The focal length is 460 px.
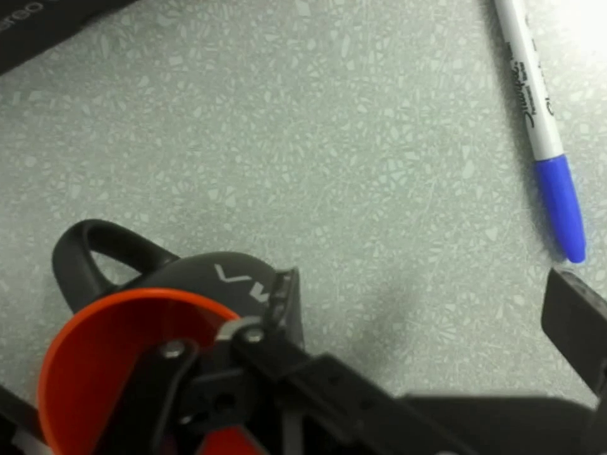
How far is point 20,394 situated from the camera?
0.265m

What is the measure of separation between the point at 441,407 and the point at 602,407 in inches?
1.12

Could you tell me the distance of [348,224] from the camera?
0.226 metres

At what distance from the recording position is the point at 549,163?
20.2 cm

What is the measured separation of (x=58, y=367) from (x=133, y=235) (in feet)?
0.208

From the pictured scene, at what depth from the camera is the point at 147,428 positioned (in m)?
0.087

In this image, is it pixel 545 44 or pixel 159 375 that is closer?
pixel 159 375

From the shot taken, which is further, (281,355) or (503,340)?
(503,340)

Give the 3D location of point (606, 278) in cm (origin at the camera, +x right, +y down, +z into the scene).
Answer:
(14.6, 2.5, 21.5)

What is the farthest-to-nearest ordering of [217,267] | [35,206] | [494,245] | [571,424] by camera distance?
[35,206]
[494,245]
[217,267]
[571,424]

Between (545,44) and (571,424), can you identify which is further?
(545,44)

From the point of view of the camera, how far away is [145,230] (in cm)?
23.9

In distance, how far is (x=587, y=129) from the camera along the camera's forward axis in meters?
0.204

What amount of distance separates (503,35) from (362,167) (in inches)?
3.35

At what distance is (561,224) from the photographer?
206 millimetres

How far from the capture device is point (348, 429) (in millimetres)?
80

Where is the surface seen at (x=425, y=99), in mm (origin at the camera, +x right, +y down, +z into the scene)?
(56, -59, 210)

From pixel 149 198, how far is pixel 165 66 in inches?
2.51

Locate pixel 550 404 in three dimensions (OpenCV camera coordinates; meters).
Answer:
(0.050, 0.036, 0.091)

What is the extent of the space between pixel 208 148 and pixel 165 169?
0.024m

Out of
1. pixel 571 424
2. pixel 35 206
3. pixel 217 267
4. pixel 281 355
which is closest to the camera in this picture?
pixel 571 424

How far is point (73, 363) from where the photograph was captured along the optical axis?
0.170 metres

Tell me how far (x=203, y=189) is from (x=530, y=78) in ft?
0.527
